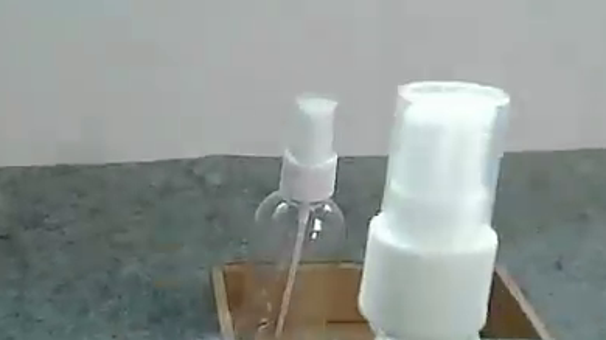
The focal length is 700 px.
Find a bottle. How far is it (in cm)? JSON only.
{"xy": [432, 238], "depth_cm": 11.8}
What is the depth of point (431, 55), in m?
0.481
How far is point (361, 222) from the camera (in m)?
0.460
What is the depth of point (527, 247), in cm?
46.3
